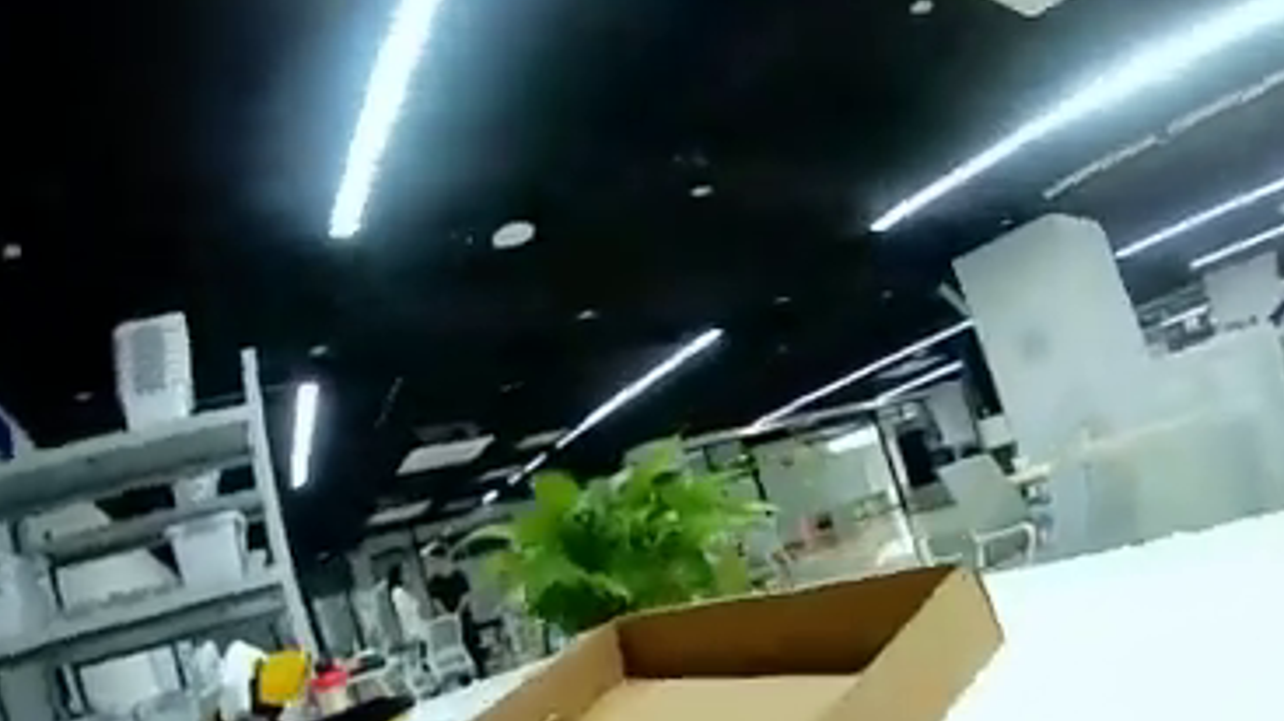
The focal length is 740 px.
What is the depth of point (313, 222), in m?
2.598
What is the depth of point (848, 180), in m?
3.665
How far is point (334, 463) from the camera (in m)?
4.996
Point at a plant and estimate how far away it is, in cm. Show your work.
Location: (638, 540)
Edge pixels: (497, 569), (755, 503)
Apparent size = sqrt((755 - 497)^2 + (569 - 503)^2) = 266 px
Real size ≈ 34.1 cm
Depth = focal length * real size / apparent size = 740 * 34.1 / 266 = 94.9 cm
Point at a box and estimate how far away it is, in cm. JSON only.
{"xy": [757, 719], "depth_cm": 35.2}
